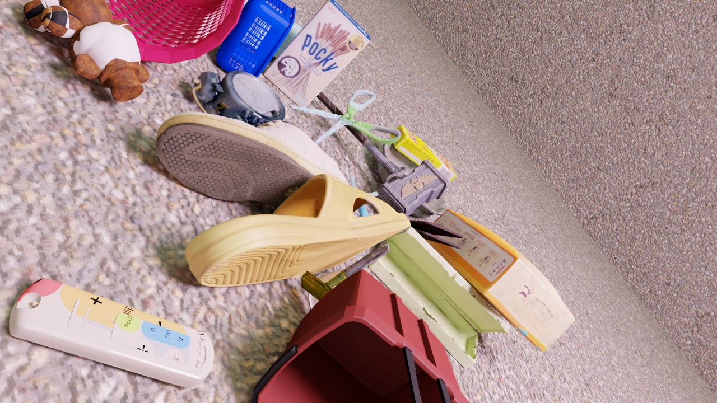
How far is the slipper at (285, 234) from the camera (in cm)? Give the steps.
Edges: (199, 283), (374, 197)
True size parallel to the image plane ≈ 18.7 cm
Apparent size = √((374 − 199)² + (283 − 197)²) = 195 px
Focal length ≈ 510 px
Depth = focal length × true size ÷ apparent size = 510 × 18.7 ÷ 195 = 48.9 cm
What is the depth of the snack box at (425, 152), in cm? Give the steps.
Edges: (397, 129), (456, 176)
True size parallel to the image plane ≈ 13.6 cm
Apparent size = √((456 − 397)² + (176 − 129)²) = 75 px
Depth = focal length × true size ÷ apparent size = 510 × 13.6 ÷ 75 = 92.5 cm
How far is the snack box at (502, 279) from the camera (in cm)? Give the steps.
Edges: (441, 214), (562, 334)
True size parallel to the image plane ≈ 24.2 cm
Apparent size = √((562 − 441)² + (334 − 214)²) = 170 px
Depth = focal length × true size ÷ apparent size = 510 × 24.2 ÷ 170 = 72.6 cm
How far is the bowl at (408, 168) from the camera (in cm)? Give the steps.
Edges: (382, 146), (444, 211)
True size parallel to the image plane ≈ 15.2 cm
Apparent size = √((444 − 382)² + (211 − 146)²) = 90 px
Depth = focal length × true size ÷ apparent size = 510 × 15.2 ÷ 90 = 86.1 cm
